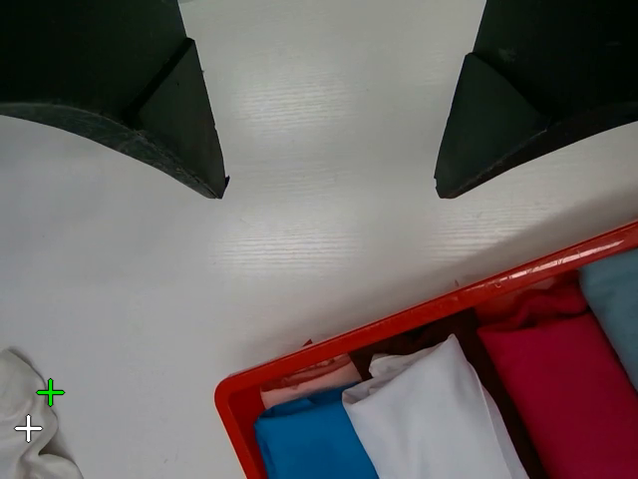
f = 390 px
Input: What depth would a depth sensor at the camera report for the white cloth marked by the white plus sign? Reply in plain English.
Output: The distance from the camera to the white cloth marked by the white plus sign is 501 mm.
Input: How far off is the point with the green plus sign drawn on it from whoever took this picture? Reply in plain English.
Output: From where the picture was taken, the point with the green plus sign drawn on it is about 502 mm away.
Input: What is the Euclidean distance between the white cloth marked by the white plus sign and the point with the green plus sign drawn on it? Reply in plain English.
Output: The direct distance between the white cloth marked by the white plus sign and the point with the green plus sign drawn on it works out to 53 mm.
